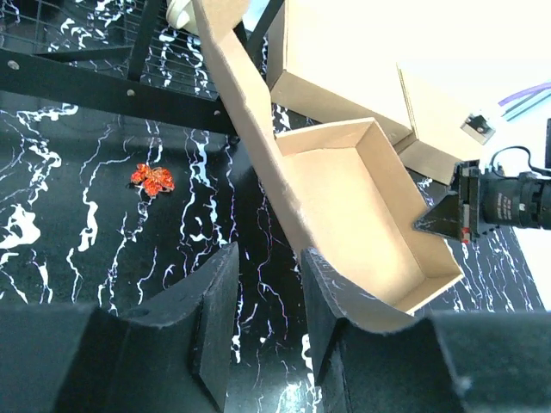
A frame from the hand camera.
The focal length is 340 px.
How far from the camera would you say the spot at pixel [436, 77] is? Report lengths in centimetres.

74.1 centimetres

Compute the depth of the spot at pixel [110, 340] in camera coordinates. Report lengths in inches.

1.6 inches

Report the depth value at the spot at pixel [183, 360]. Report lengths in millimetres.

68 millimetres

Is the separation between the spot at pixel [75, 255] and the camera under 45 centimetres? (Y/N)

Y

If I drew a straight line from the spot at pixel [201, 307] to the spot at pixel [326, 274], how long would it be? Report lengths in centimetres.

4.4 centimetres

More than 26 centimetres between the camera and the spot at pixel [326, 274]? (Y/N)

N

